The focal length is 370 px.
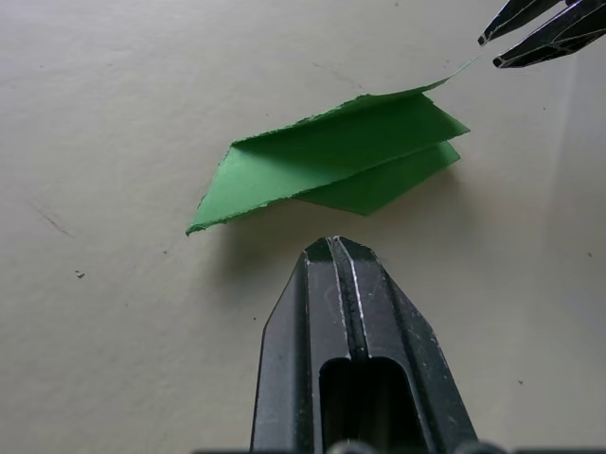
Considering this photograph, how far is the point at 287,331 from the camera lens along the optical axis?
0.216 ft

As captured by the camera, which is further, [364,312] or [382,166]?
[382,166]

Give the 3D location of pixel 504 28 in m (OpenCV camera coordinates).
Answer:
(0.088, -0.086, 0.161)

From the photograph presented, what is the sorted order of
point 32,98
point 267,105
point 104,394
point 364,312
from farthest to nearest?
point 267,105 → point 32,98 → point 104,394 → point 364,312

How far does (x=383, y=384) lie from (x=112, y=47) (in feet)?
0.610

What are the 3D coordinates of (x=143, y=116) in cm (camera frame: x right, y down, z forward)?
(-6.8, -4.6, 15.8)

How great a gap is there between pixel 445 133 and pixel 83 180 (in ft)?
0.533

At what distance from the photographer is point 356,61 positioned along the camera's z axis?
222mm

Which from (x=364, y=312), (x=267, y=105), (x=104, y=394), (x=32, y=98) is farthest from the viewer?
(x=267, y=105)

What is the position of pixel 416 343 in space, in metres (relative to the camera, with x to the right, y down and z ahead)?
(0.019, 0.020, 0.062)

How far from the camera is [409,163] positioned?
0.183 metres

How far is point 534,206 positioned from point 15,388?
8.75 inches

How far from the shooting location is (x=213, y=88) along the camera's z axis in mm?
179

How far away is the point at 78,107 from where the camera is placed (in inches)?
5.90

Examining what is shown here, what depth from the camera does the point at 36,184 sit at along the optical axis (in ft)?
0.419

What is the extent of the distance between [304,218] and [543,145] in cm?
16.6

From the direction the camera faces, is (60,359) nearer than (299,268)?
No

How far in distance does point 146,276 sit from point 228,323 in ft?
0.104

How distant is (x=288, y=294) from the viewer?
7.4 centimetres

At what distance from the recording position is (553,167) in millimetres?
211

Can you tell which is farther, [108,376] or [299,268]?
[108,376]

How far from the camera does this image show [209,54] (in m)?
0.190
